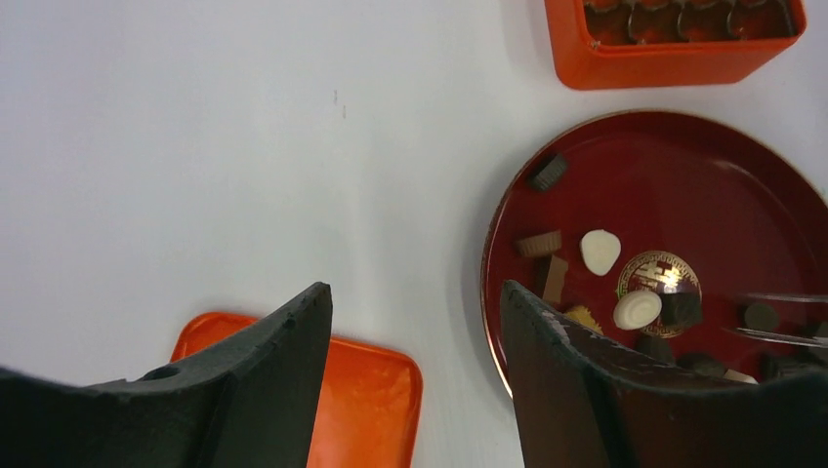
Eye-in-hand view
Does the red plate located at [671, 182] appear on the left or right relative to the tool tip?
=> right
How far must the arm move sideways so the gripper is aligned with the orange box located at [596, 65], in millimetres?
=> 147 millimeters to the right
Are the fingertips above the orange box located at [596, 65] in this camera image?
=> no
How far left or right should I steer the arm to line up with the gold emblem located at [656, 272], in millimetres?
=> 195 millimeters to the right
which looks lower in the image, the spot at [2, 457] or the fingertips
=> the spot at [2, 457]
